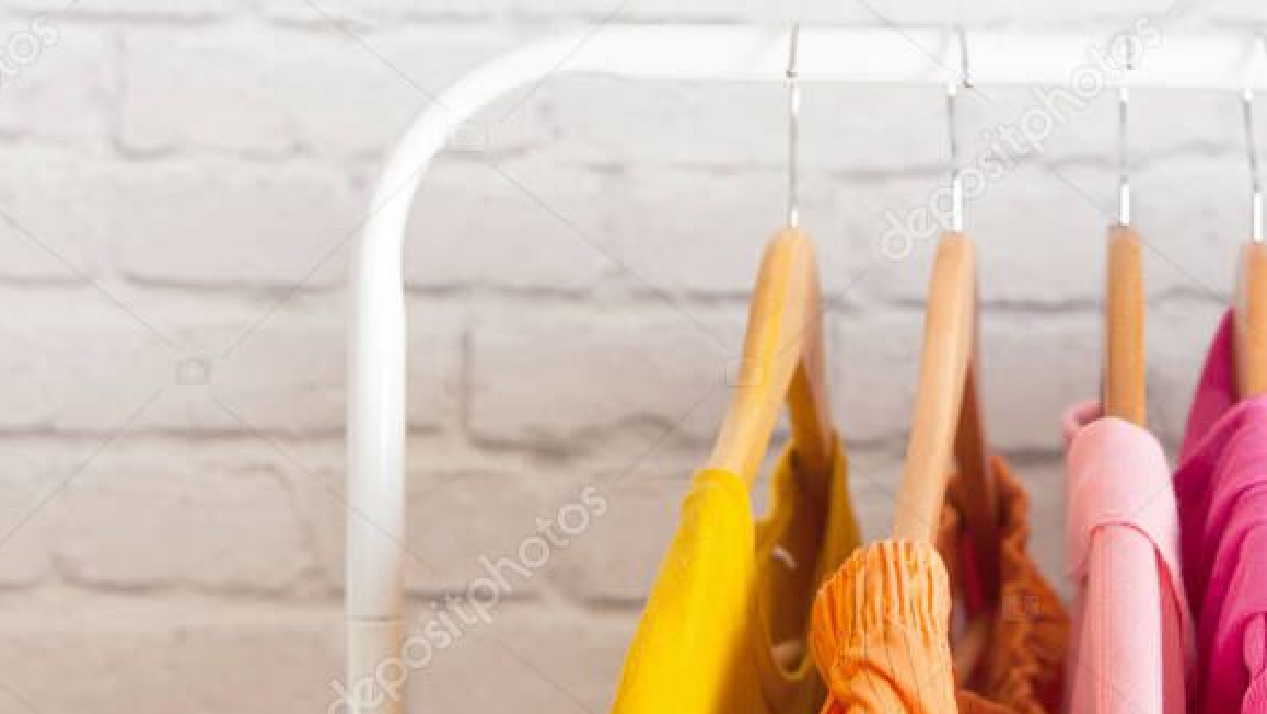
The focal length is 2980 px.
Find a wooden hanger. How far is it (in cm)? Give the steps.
Location: (952, 397)
Endpoints: (961, 29), (966, 603)
Size in the image = sqrt((966 - 961)^2 + (603 - 29)^2) = 574 px
Actual size: about 19.3 cm
Depth = focal length * actual size / size in the image = 2980 * 19.3 / 574 = 100.2 cm
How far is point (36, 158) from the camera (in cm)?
130.5
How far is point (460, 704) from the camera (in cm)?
132.9
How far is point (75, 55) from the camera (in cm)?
129.6
